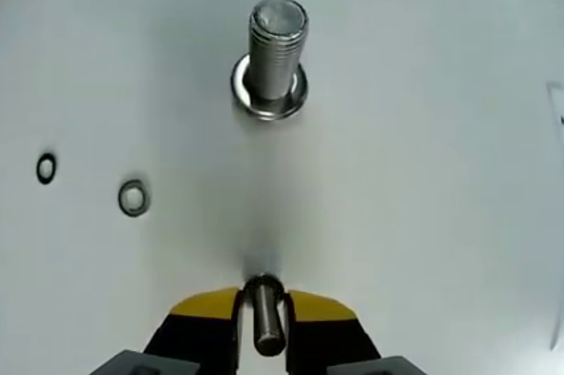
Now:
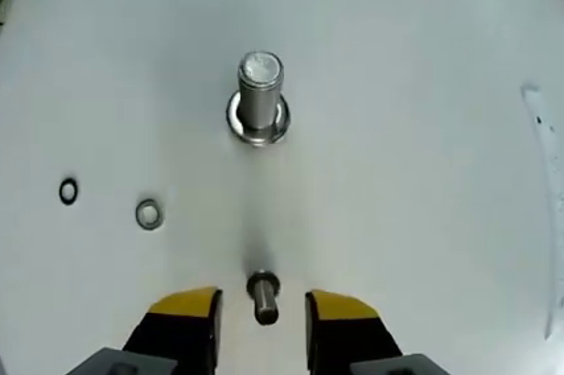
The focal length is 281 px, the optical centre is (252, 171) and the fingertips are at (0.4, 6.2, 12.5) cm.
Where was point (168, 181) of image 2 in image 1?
[159, 160]
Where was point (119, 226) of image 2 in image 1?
[100, 211]
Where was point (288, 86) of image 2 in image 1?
[306, 55]
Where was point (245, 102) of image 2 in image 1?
[255, 65]
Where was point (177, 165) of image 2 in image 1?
[170, 141]
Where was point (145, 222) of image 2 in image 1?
[129, 207]
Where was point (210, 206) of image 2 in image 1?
[206, 191]
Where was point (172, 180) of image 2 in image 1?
[164, 159]
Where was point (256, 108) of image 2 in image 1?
[270, 73]
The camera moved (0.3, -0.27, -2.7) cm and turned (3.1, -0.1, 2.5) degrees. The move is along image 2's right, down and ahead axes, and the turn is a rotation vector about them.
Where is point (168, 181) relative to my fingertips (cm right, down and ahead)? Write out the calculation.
Same point in image 1: (159, 160)
Lens distortion: small
Without the rotation = (159, 160) rotated by (-3.1, 0.1, -2.5) degrees = (160, 179)
Disparity in x = 160 - 168 = -8 px, too small to triangulate
Depth ≈ 16.9 cm
Right of the camera = (x - centre x) * depth / focal length = (168 - 252) * 16.9 / 281 = -5.1 cm
Down from the camera = (y - centre y) * depth / focal length = (181 - 171) * 16.9 / 281 = 0.6 cm
From the fingertips = (right, down, depth) - fingertips = (-5.1, 0.6, 16.9) - (0.4, 6.2, 12.5) = (-5.5, -5.6, 4.4) cm
Would closing now pinch that exact spot? no
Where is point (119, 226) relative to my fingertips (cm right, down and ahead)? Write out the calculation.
Same point in image 1: (100, 211)
Lens distortion: too large to triangulate
Depth ≈ 16.4 cm
Right of the camera ≈ -8.5 cm
Down from the camera ≈ 3.5 cm
From the fingertips = (right, down, depth) - fingertips = (-8.5, 3.5, 16.4) - (0.4, 6.2, 12.5) = (-8.9, -2.7, 3.9) cm
Would closing now pinch that exact spot? no
